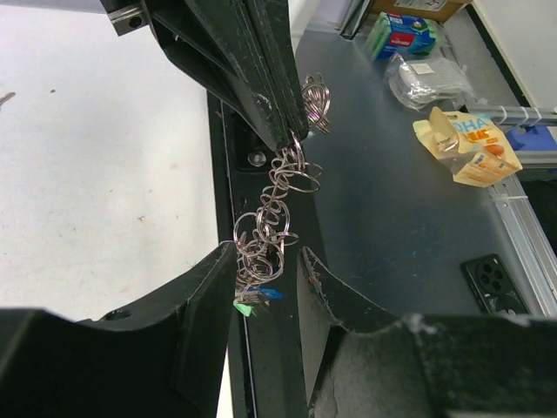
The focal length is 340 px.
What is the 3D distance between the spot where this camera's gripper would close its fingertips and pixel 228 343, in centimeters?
33.8

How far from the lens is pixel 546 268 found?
0.618 meters

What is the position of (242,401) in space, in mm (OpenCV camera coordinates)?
(-42, 234, 420)

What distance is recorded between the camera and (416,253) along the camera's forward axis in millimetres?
569

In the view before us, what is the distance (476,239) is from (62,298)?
65.7 cm

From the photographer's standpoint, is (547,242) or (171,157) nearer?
(171,157)

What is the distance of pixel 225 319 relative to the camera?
0.121 metres

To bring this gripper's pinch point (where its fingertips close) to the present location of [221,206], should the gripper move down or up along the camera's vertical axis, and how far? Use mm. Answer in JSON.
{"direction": "up", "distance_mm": 26}

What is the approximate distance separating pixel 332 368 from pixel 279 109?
117mm

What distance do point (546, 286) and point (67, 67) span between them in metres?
0.907

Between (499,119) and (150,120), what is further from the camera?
(499,119)

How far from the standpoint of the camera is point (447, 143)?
635 millimetres

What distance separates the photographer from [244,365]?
0.438 metres

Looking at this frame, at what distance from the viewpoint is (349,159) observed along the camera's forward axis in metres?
0.619

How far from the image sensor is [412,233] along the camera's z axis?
1.914ft

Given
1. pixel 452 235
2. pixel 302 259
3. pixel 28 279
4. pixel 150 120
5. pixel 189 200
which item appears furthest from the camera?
pixel 452 235

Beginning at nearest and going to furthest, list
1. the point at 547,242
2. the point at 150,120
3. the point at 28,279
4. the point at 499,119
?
the point at 28,279
the point at 150,120
the point at 547,242
the point at 499,119

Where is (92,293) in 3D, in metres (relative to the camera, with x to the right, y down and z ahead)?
(-0.233, 0.103, 0.431)

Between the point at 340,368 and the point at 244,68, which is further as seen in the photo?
the point at 244,68

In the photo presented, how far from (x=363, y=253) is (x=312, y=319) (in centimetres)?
48.6

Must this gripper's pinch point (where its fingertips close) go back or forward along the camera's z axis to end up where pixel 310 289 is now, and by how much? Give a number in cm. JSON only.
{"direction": "back", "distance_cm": 5.5}

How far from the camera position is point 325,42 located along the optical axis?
2.429ft

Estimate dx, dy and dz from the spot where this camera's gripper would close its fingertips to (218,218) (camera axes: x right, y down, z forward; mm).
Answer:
(-83, -9, 365)

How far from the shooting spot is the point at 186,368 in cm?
7.2

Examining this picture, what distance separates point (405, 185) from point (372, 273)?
0.190 meters

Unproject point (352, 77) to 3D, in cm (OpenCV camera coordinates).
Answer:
(15.8, -28.4, 71.3)

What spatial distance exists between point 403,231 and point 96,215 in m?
0.479
